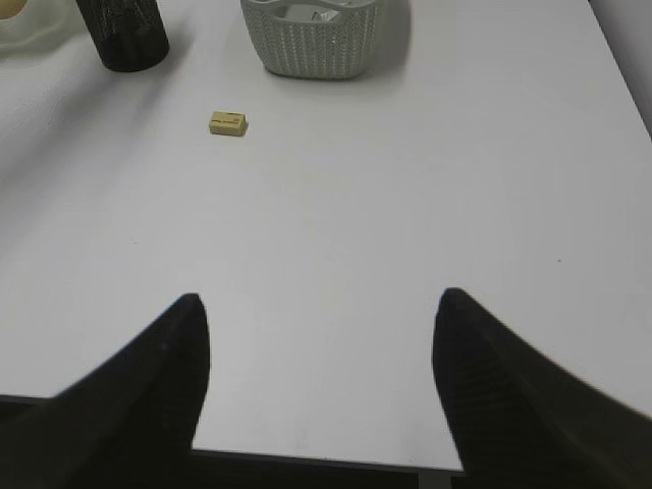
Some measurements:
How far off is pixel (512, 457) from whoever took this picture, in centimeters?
~7.9 cm

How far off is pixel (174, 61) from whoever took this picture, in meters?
~0.564 m

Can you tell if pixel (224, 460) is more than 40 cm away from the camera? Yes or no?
No

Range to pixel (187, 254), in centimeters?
~39.6 cm

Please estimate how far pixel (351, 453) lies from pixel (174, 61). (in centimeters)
~45.5 cm

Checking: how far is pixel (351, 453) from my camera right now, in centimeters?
~30.0 cm

